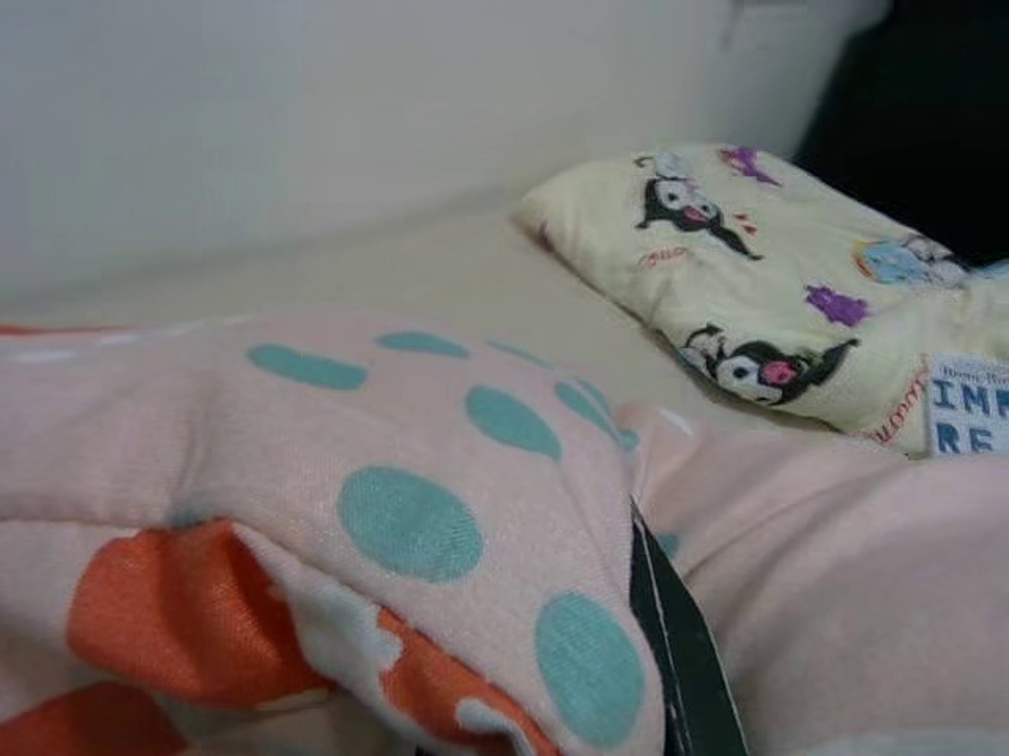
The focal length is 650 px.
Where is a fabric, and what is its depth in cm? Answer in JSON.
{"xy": [811, 306], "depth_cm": 92.7}
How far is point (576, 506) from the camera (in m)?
0.07
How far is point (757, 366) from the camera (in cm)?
79.0
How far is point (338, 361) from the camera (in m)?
0.08
